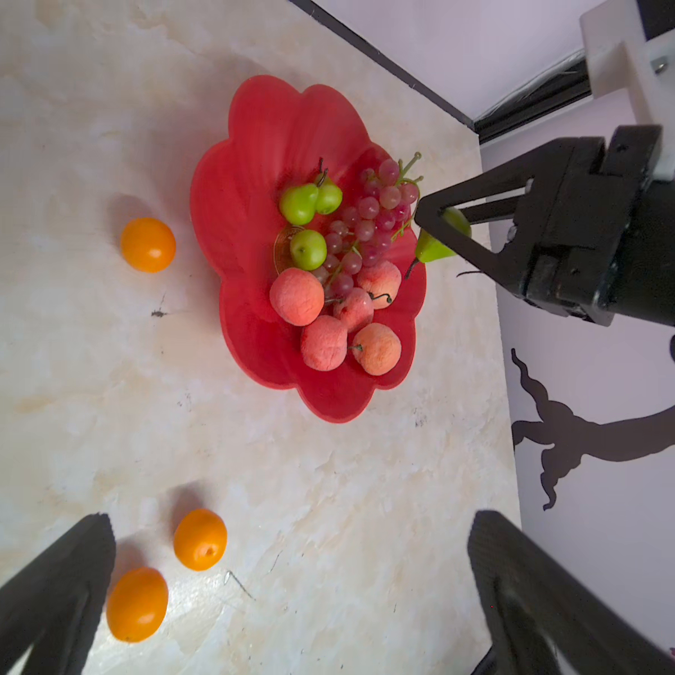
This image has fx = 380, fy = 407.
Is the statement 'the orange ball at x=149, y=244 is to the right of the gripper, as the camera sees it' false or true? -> false
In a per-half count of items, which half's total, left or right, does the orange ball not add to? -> right
